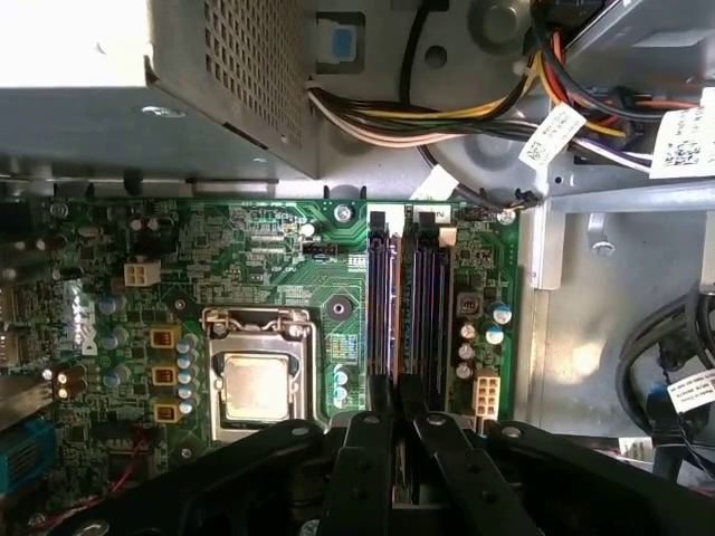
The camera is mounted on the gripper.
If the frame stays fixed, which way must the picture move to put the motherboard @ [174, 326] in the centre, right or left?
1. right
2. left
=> 1.
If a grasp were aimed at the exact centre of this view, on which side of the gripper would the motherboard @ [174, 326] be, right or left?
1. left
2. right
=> 1.
